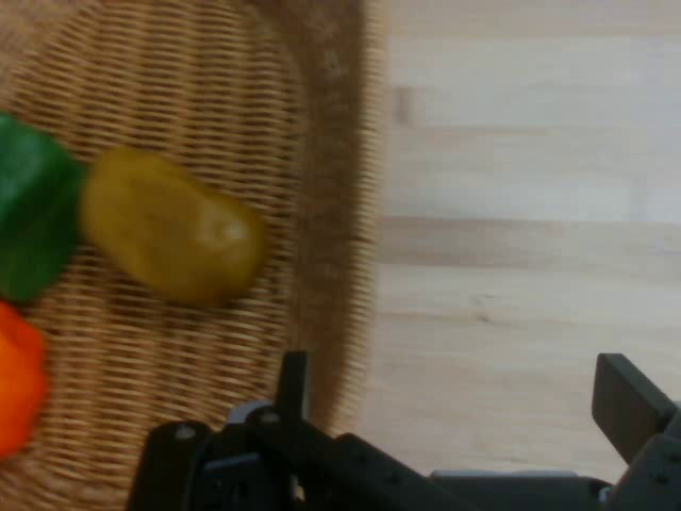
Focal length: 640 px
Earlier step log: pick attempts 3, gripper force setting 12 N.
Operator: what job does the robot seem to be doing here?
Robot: It seems to be moving produce-like items into or out of a woven basket.
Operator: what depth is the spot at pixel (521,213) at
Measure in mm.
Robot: 311
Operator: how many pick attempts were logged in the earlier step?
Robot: 3 attempts
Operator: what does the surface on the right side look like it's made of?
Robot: It looks like light-coloured wood.
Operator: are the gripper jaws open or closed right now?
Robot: open
